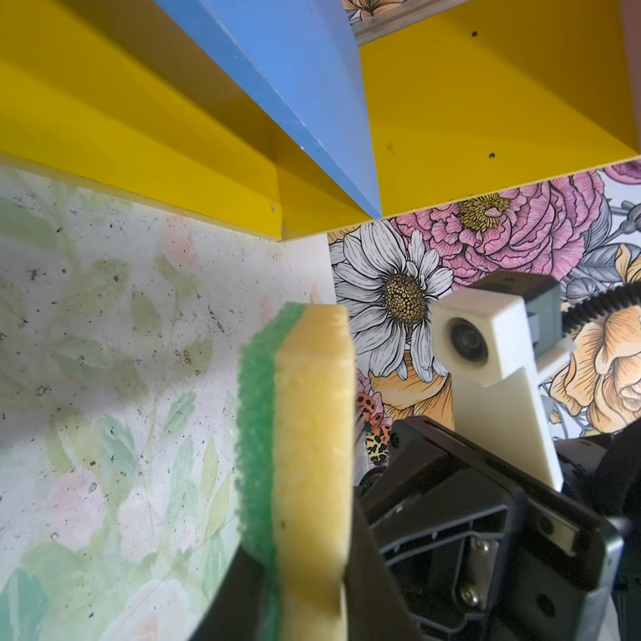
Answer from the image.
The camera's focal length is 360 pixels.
Estimate the gripper-frame move that brings the fingertips to the sponge.
a) right by 0.1 centimeters, up by 3.5 centimeters and back by 1.6 centimeters b) right by 0.1 centimeters, down by 3.5 centimeters and back by 1.6 centimeters
Answer: a
